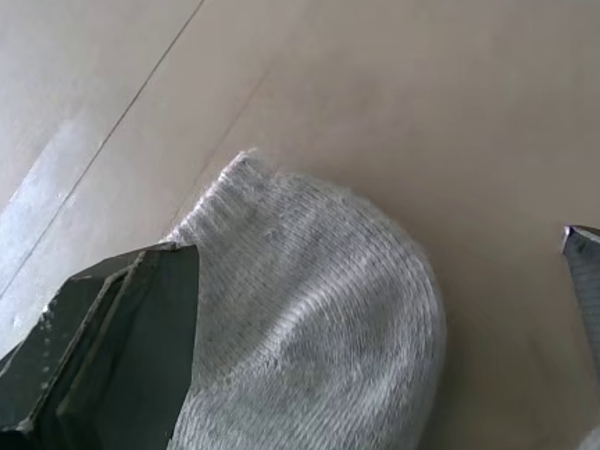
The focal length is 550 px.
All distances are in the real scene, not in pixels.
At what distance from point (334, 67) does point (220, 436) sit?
9.1 centimetres

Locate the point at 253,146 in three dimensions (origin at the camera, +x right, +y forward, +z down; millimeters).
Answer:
(-12, 145, -20)

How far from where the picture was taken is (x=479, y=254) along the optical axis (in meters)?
0.109

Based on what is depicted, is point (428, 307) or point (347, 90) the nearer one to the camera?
point (428, 307)

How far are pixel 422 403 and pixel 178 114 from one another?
10.6 centimetres

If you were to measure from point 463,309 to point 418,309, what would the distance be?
0.047ft

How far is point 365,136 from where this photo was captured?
0.130 m

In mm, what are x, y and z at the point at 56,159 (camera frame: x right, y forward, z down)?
(-72, 166, -20)

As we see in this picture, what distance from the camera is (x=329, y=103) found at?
0.138 meters

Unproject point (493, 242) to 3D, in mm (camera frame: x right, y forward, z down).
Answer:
(39, 109, 4)

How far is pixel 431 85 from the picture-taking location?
0.126 metres

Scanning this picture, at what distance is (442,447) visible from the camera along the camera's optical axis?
99 millimetres

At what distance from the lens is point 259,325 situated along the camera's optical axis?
110 millimetres

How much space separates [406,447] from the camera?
3.61 inches

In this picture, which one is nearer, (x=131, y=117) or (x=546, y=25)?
(x=546, y=25)

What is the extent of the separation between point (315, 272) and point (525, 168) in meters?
0.048

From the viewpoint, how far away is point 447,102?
0.403 ft

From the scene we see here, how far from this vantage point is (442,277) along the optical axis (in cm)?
11.2

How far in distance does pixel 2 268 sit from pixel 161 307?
104mm

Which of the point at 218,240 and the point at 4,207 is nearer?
the point at 218,240
